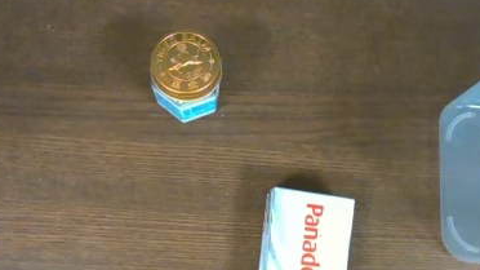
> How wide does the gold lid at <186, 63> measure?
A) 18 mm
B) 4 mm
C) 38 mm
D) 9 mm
C
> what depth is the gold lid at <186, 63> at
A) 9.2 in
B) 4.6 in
A
